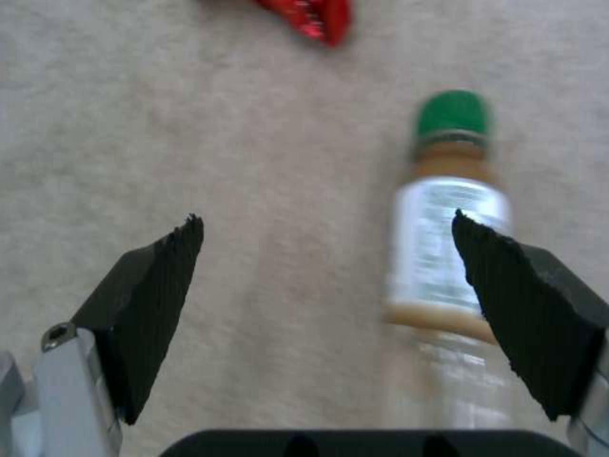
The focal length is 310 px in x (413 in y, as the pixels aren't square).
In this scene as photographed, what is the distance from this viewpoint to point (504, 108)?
0.649 feet

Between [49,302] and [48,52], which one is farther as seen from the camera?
[48,52]

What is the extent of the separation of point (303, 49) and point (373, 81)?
0.050 metres

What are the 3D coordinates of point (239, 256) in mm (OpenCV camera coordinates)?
(-39, 12, 184)

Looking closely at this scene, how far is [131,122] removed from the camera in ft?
0.663

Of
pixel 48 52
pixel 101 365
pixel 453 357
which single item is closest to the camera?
pixel 101 365

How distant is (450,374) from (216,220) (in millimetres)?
140

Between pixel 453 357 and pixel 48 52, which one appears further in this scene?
pixel 48 52

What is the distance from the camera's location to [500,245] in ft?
0.322

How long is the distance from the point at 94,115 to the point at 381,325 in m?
0.209

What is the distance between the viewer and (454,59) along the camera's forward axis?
20.5cm

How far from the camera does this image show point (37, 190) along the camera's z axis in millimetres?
195

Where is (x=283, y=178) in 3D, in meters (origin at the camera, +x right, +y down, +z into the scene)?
(-0.013, -0.024, 0.192)

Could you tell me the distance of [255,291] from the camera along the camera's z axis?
18.0 cm

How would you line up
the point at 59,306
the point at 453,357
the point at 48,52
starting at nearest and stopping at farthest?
the point at 453,357
the point at 59,306
the point at 48,52

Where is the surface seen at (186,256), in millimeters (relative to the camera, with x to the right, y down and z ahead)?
(-42, 7, 108)

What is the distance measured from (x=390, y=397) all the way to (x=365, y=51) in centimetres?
16.3

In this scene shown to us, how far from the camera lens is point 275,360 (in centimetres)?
17.3

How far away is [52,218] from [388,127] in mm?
215

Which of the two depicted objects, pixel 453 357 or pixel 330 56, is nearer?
pixel 453 357

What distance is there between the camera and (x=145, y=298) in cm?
8.2

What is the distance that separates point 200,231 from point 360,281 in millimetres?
96

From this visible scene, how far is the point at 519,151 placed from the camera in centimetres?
19.2
